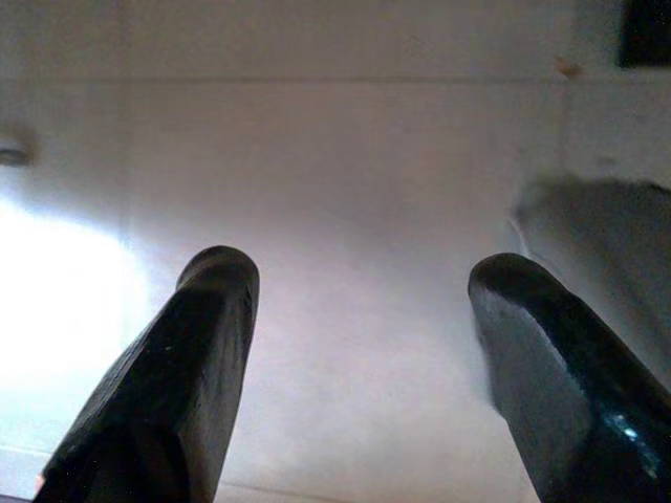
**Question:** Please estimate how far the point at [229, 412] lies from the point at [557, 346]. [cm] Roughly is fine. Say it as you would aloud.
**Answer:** six centimetres

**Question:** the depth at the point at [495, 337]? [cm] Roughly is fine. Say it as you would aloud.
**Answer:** nine centimetres

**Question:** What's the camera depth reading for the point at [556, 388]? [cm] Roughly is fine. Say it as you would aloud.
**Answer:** seven centimetres

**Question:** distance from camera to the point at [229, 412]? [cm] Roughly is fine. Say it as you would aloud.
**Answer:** eight centimetres

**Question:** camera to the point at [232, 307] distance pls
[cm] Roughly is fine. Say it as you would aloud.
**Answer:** seven centimetres

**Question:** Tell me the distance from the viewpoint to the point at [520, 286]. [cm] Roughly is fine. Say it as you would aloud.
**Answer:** eight centimetres

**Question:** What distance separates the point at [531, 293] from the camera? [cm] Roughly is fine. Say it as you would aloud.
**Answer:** eight centimetres

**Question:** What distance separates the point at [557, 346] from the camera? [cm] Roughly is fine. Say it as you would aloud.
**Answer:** seven centimetres

